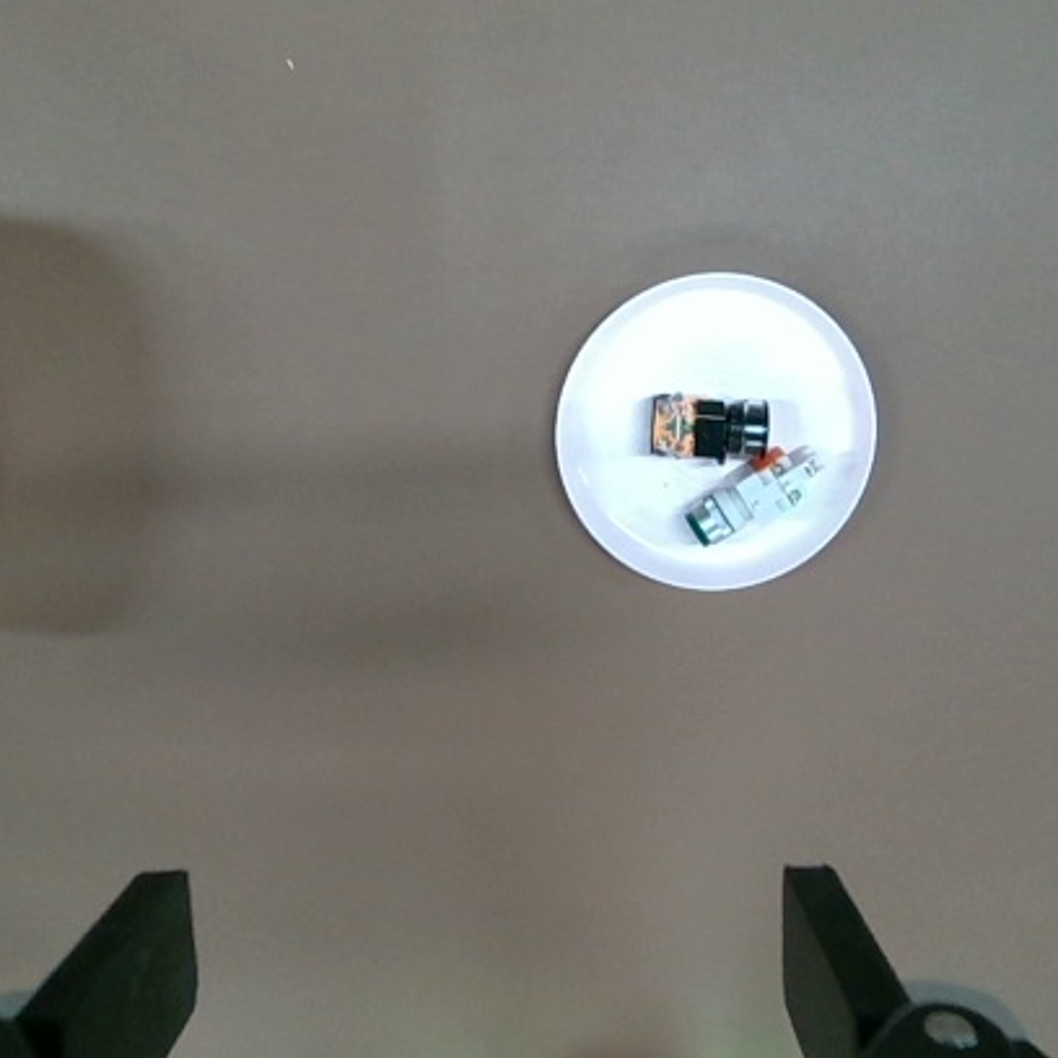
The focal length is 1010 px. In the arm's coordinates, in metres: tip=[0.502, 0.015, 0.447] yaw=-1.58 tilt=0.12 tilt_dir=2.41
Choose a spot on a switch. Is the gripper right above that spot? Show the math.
Switch: at (706, 426)
Spot straight below the gripper: (584, 472)
Offset right in the image: about 0.070 m
Offset up in the image: about 0.029 m
Image right, in the arm's axes = (cos(yaw), sin(yaw)) = (cos(-1.58), sin(-1.58)) = (-0.009, -1.000)
Image up, in the arm's axes = (-sin(yaw), cos(yaw)) = (1.000, -0.009)
Move = offset right * image right + offset up * image up = 0.070 * (-0.009, -1.000) + 0.029 * (1.000, -0.009) = (0.028, -0.070) m
Goal = tip + move = (0.502, 0.015) + (0.028, -0.070) = (0.530, -0.055) m
Distance to move = sqrt(0.028^2 + (-0.070)^2) = 0.075 m
Lined up (within 0.02 m)? 0.075 >= 0.02, so no
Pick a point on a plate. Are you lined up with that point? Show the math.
Plate: at (613, 455)
Spot straight below the gripper: (584, 472)
Offset right in the image: about 0.017 m
Offset up in the image: about 0.010 m
Image right, in the arm's axes = (cos(yaw), sin(yaw)) = (cos(-1.58), sin(-1.58)) = (-0.009, -1.000)
Image up, in the arm's axes = (-sin(yaw), cos(yaw)) = (1.000, -0.009)
Move = offset right * image right + offset up * image up = 0.017 * (-0.009, -1.000) + 0.010 * (1.000, -0.009) = (0.010, -0.017) m
Goal = tip + move = (0.502, 0.015) + (0.010, -0.017) = (0.512, -0.002) m
Distance to move = sqrt(0.010^2 + (-0.017)^2) = 0.01972 m
Lined up (within 0.02 m)? 0.01972 < 0.02, so yes
